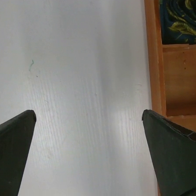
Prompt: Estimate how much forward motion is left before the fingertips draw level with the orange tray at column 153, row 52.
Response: 105 millimeters forward.

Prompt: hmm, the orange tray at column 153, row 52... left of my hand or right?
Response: I'm going with right.

